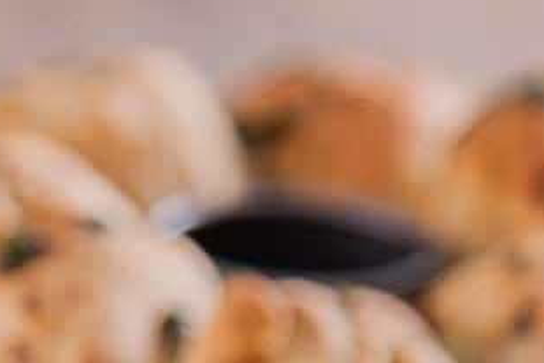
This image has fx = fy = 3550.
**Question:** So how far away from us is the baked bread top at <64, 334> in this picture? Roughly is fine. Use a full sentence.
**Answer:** Seen from the camera, the baked bread top at <64, 334> lies at a depth of 74 centimetres.

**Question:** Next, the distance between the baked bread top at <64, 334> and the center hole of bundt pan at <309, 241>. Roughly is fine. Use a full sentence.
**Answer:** The straight-line distance between the baked bread top at <64, 334> and the center hole of bundt pan at <309, 241> is 9 centimetres.

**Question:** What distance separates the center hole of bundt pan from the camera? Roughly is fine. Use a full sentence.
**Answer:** The depth of the center hole of bundt pan is 80 centimetres.

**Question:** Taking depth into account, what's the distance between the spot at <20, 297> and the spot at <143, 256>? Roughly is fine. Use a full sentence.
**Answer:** Measured in 3D, the distance from the spot at <20, 297> to the spot at <143, 256> is 3 centimetres.

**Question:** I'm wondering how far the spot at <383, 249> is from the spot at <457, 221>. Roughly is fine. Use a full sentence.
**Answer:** The spot at <457, 221> and the spot at <383, 249> sit about 3 centimetres from each other.

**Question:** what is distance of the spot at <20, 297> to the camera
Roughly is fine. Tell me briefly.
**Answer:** The spot at <20, 297> sits 74 centimetres from the camera.

